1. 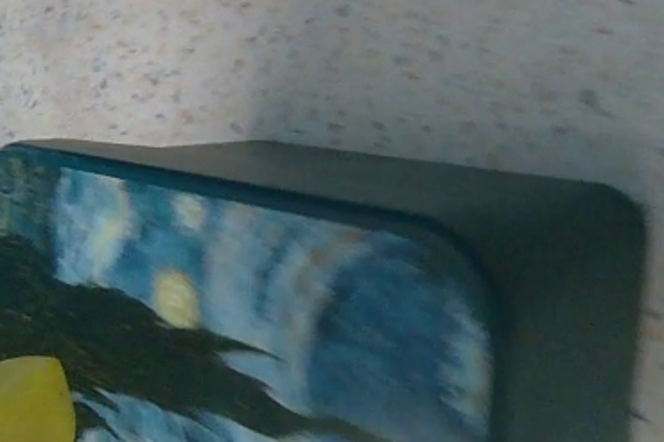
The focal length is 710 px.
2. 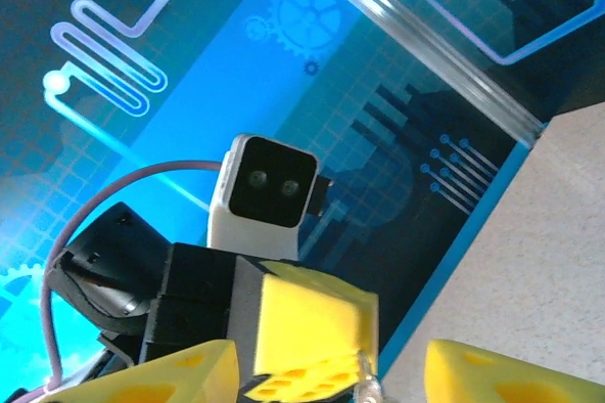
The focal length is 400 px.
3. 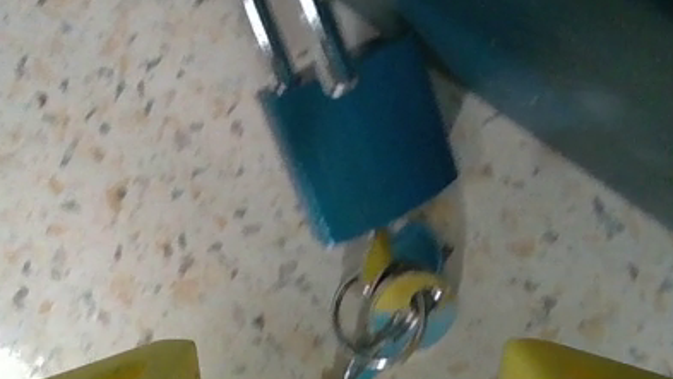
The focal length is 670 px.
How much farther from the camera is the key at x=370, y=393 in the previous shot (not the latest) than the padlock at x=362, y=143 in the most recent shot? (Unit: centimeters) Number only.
2.7
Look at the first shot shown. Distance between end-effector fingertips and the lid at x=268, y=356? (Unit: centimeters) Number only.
2.5
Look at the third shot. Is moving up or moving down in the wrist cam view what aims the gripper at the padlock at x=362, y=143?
up
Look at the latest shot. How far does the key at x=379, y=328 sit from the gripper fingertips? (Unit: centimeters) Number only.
1.5
